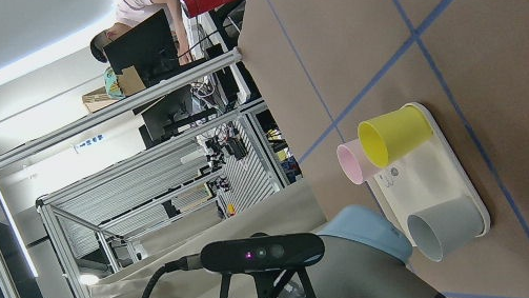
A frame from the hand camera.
Question: Depth to the cup @ (x=391, y=135), please.
Answer: From the viewpoint of this photo, the cup @ (x=391, y=135) is 69.2cm away.

Question: How broad is the cup @ (x=391, y=135)?
Answer: To fit around the cup @ (x=391, y=135), the fingers should spread 6.6cm.

Question: Sanity check: how long is the cup @ (x=391, y=135) really?
Answer: Based on the photo, the length of the cup @ (x=391, y=135) is estimated at 9.7cm.

